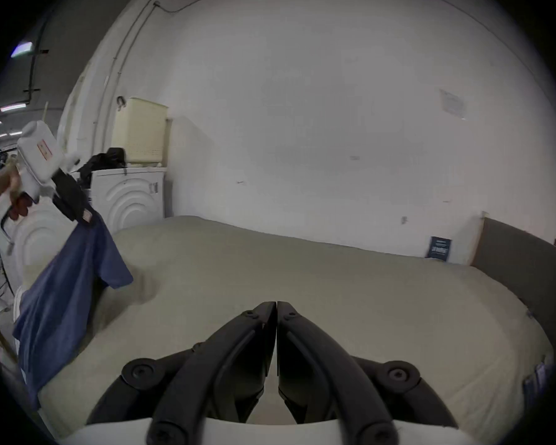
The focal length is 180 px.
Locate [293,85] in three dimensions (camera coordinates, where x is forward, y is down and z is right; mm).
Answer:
(814, -783, 91)

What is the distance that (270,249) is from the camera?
2.392ft

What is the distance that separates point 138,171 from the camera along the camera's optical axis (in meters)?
0.861

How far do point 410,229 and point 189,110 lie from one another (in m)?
1.656

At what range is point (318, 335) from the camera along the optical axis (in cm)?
6.7

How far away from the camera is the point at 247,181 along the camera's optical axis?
3.324 ft

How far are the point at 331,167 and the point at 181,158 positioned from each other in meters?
1.032

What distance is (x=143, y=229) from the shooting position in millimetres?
755

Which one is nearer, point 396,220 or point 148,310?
point 148,310

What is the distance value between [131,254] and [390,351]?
809 millimetres

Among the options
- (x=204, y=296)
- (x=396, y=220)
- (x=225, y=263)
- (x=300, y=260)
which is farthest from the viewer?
(x=396, y=220)

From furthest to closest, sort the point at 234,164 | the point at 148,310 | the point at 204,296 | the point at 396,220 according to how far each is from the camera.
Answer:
1. the point at 234,164
2. the point at 396,220
3. the point at 204,296
4. the point at 148,310

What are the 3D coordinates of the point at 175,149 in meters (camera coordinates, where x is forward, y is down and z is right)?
(1.118, -0.551, -0.767)

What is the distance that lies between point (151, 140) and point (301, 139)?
1.060 m

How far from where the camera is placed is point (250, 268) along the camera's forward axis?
55.2 cm

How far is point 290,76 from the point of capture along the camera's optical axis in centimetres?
80.2

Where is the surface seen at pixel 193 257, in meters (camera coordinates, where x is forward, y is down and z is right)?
(0.565, 0.123, -0.294)

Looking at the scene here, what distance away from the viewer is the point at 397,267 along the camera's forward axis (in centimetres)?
63.4

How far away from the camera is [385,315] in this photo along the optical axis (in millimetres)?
353

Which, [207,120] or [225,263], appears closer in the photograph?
[225,263]

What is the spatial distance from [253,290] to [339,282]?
26.7 cm

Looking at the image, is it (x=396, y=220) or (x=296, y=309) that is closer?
(x=296, y=309)

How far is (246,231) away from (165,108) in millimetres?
1158
